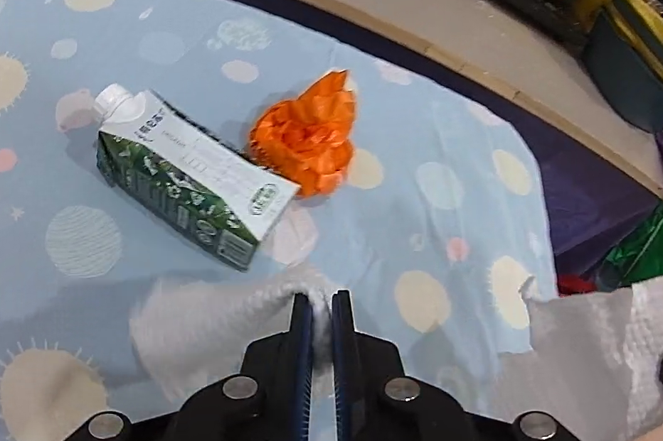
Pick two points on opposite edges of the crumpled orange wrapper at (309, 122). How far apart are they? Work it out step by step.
Real size ≈ 6.4 cm
Edges: (280, 101), (353, 155)
Size in pixels = √((353 - 280)² + (155 - 101)²) = 91 px
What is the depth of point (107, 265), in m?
0.230
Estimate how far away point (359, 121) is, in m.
0.363
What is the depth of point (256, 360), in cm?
9.1
